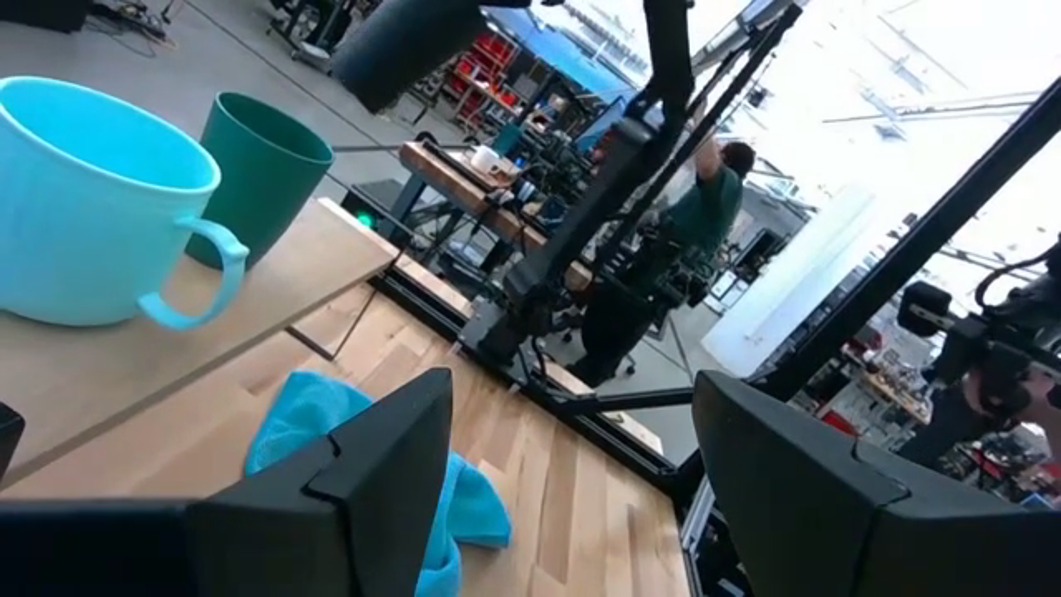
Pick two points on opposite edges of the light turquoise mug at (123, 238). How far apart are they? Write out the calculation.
True size ≈ 11.1 cm
Endpoints: (123, 101), (123, 319)
Apparent size = 319 - 101 = 218 px
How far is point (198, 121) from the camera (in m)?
2.964
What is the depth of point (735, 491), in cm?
8.9
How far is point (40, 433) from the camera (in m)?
0.211
